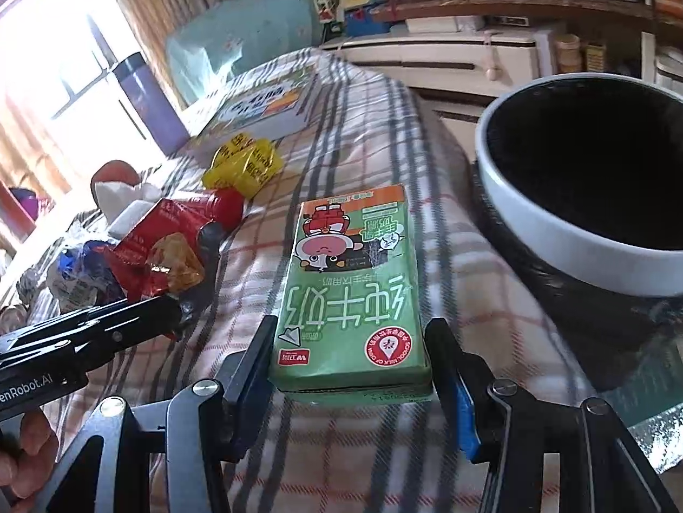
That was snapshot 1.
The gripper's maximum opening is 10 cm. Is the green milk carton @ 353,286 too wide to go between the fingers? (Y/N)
N.

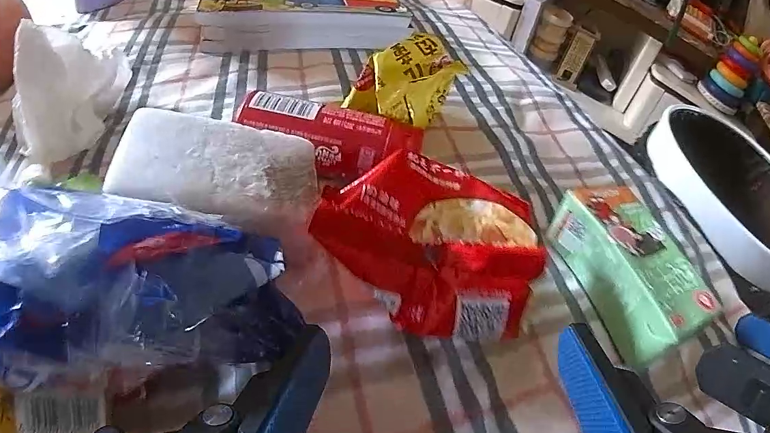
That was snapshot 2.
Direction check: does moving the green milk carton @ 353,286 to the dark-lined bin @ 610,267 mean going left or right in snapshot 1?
Right.

